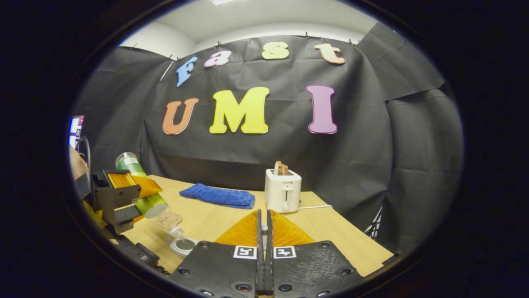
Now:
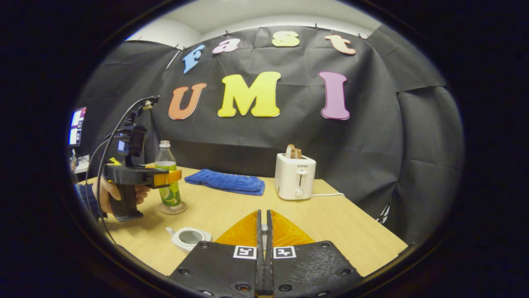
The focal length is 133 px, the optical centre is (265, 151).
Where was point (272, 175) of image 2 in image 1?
[262, 189]
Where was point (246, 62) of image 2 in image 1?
[237, 76]
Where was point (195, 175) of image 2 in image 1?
[189, 189]
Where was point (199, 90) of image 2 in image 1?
[191, 105]
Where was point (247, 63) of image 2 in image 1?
[237, 77]
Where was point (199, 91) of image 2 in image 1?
[191, 106]
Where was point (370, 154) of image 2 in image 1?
[359, 165]
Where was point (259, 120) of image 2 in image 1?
[248, 136]
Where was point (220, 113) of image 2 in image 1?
[211, 130]
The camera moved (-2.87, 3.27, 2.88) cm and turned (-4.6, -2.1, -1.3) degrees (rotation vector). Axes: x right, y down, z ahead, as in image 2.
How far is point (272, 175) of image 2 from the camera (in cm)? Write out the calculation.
In image 1: (262, 189)
Lens distortion: too large to triangulate
Depth ≈ 67.4 cm
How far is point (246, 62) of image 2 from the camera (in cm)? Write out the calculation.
In image 1: (237, 76)
Lens distortion: too large to triangulate
Depth ≈ 66.5 cm
